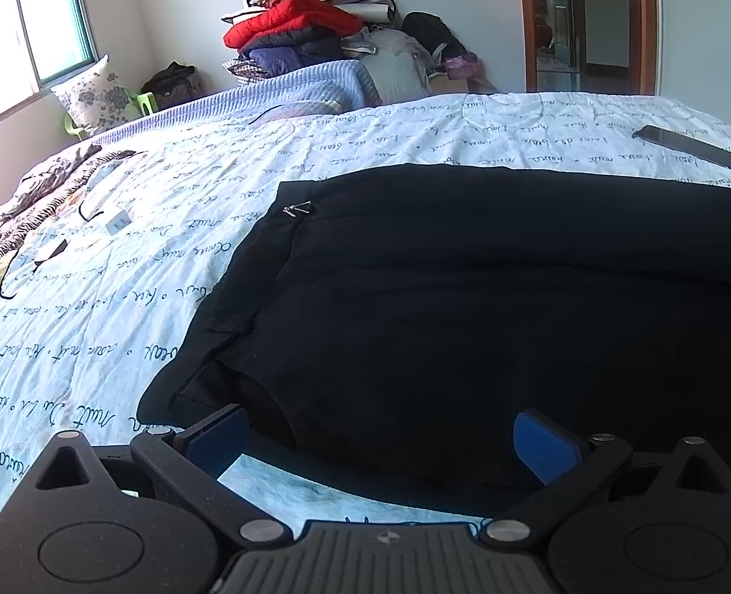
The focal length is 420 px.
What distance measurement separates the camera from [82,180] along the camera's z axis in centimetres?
99.4

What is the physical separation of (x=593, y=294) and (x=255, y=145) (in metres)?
0.605

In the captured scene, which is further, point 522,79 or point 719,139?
point 522,79

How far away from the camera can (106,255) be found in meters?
0.466

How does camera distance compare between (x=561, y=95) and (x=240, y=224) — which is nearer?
(x=240, y=224)

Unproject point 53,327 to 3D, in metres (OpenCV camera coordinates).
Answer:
(-0.345, 0.031, 0.366)

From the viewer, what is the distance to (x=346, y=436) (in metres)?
0.217

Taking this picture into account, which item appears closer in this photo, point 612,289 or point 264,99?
point 612,289

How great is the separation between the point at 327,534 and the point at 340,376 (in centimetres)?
19.1

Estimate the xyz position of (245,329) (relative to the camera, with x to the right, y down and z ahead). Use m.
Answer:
(-0.087, 0.023, 0.296)

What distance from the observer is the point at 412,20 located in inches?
83.02

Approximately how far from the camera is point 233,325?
0.990 feet

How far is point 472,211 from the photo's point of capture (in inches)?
13.88

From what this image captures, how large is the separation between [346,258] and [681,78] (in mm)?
1543

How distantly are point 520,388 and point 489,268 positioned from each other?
0.109 m

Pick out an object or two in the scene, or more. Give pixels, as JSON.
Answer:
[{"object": "window", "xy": [16, 30]}]

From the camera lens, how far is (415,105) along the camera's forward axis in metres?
0.684

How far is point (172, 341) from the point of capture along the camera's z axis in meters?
0.311
